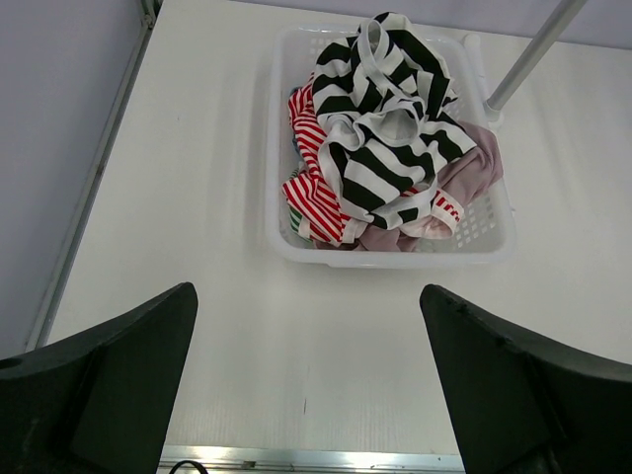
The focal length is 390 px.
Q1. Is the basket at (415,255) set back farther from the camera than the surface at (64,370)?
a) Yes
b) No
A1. a) Yes

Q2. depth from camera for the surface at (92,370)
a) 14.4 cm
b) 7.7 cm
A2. b) 7.7 cm

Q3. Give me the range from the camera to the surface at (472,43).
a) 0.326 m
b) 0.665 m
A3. b) 0.665 m

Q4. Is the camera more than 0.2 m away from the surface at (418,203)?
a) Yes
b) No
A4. a) Yes

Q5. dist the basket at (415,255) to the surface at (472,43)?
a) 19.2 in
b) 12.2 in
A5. a) 19.2 in

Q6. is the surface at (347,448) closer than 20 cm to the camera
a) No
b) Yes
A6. a) No

